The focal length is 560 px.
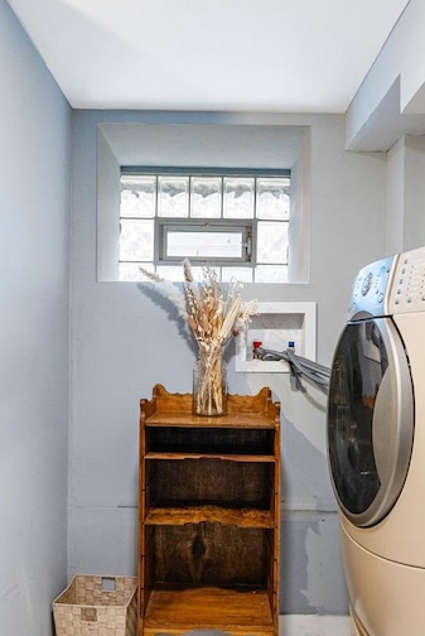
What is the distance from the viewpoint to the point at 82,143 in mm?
2410

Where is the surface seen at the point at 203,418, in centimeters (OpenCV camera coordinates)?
(-3, 37, 204)

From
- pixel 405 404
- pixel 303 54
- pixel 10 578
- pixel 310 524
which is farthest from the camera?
pixel 310 524

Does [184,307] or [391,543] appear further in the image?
[184,307]

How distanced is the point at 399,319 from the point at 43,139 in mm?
1370

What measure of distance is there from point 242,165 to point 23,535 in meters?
1.76

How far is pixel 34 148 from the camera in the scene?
6.21 ft

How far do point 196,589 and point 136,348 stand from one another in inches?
39.3

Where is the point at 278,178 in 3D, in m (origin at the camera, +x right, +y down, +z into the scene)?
(0.30, -0.63, 2.65)

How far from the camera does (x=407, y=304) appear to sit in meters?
1.29

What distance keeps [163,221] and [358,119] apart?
3.09 feet

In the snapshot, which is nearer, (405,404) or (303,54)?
(405,404)

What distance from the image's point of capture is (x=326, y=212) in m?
2.38

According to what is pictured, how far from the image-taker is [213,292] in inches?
84.3

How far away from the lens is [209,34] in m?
1.82

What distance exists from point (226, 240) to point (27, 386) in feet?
3.91

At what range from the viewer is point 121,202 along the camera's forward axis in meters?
2.64

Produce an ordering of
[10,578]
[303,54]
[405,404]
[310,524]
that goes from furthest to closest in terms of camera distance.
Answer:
[310,524], [303,54], [10,578], [405,404]

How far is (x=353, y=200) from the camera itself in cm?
239

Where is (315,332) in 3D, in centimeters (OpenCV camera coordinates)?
(43, 7, 235)

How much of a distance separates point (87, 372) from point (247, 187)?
112 cm

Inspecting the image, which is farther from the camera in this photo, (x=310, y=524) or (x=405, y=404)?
(x=310, y=524)

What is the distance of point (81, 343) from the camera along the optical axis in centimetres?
236
